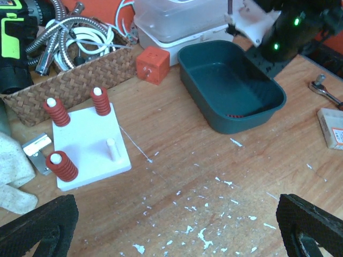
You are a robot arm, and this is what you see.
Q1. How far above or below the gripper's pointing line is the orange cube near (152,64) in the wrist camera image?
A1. up: 0.5 cm

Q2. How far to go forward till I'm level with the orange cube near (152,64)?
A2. 40.8 cm

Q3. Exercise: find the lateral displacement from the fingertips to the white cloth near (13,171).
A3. left: 26.4 cm

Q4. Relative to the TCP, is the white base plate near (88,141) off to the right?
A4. no

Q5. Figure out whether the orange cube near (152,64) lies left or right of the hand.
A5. left

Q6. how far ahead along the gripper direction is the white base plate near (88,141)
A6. 26.4 cm

